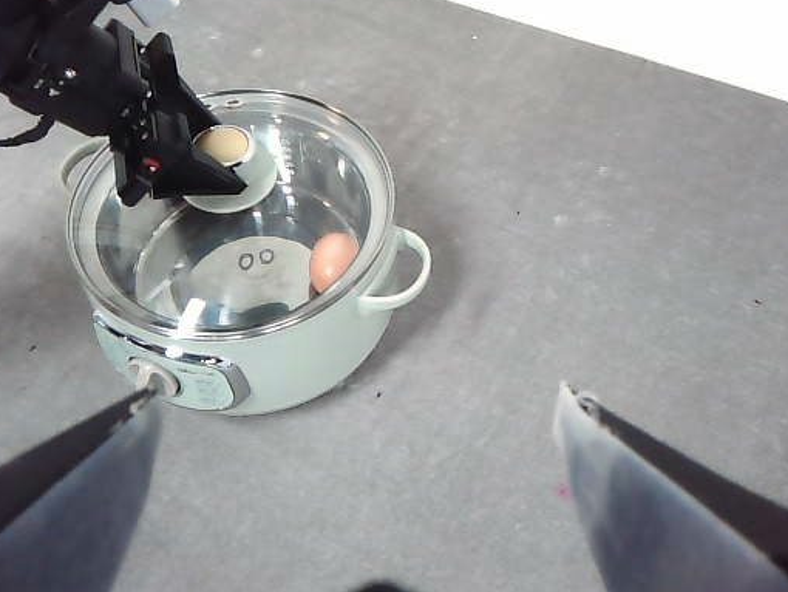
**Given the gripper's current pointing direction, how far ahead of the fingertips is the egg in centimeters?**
40.9

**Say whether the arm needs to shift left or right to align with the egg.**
left

